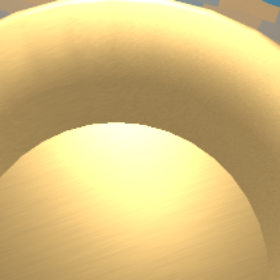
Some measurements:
**Does the spot at pixel (x=278, y=230) sit beyond the 10 cm mark from the camera? True or false?**
true

**Check whether the distance from the camera to the plate near (x=117, y=224) exceeds 10 cm. True or false?**
true

**distance camera the spot at pixel (x=272, y=30)
[centimetres]**
18.7 cm

